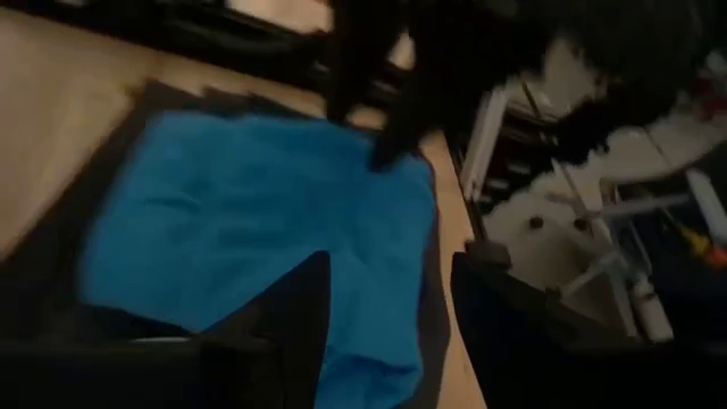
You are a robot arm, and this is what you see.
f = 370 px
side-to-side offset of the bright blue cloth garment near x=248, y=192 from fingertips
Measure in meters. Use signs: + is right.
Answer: -0.076
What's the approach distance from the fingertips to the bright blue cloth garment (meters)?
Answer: 0.098
